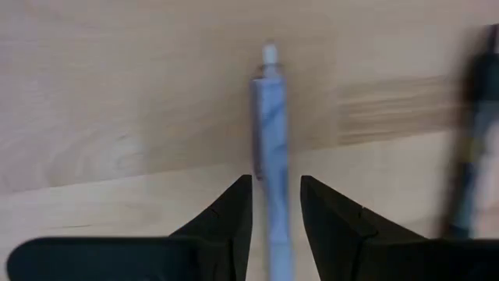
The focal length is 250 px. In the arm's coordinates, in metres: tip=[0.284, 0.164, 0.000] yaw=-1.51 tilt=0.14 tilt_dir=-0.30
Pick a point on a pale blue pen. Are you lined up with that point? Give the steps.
Pale blue pen: at (268, 133)
Where the gripper would land: (273, 181)
Error right in the image ≈ -0.003 m
Error up in the image ≈ 0.022 m
Image right, in the arm's axes = (cos(yaw), sin(yaw)) = (cos(-1.51), sin(-1.51)) = (0.061, -0.998)
Image up, in the arm's axes = (-sin(yaw), cos(yaw)) = (0.998, 0.061)
Move = error right * image right + error up * image up = -0.003 * (0.061, -0.998) + 0.022 * (0.998, 0.061) = (0.022, 0.004) m
Goal = tip + move = (0.284, 0.164) + (0.022, 0.004) = (0.306, 0.168) m
Length of the move = sqrt(0.022^2 + 0.004^2) = 0.022 m
Lined up (within 0.02 m)? 0.022 >= 0.02, so no
